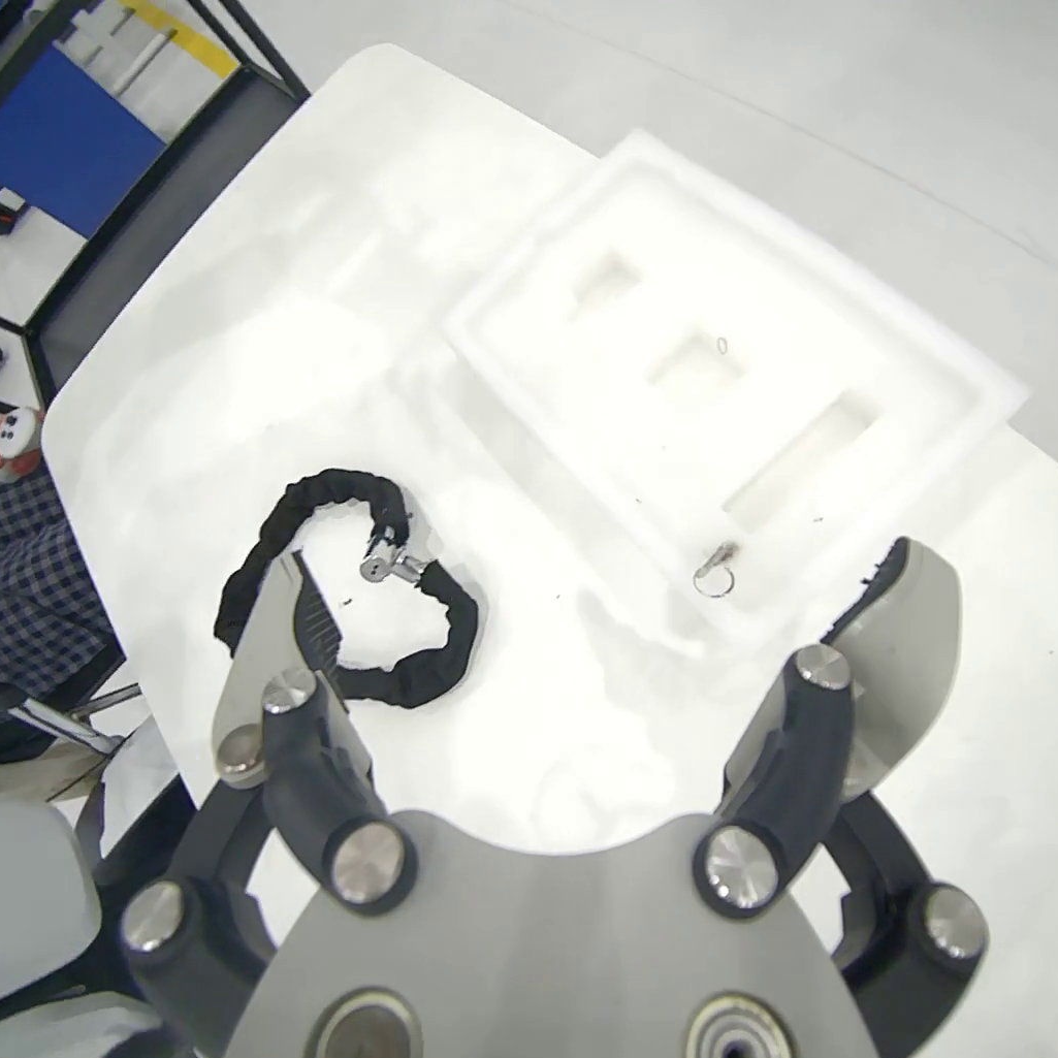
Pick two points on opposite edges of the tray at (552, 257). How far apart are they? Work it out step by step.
Real size ≈ 20.1 cm
Edge pixels: (594, 493), (839, 253)
Apparent size = √((839 - 594)² + (493 - 253)²) = 343 px
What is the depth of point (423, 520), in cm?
36.8
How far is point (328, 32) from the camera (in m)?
1.633
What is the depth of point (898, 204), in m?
0.921
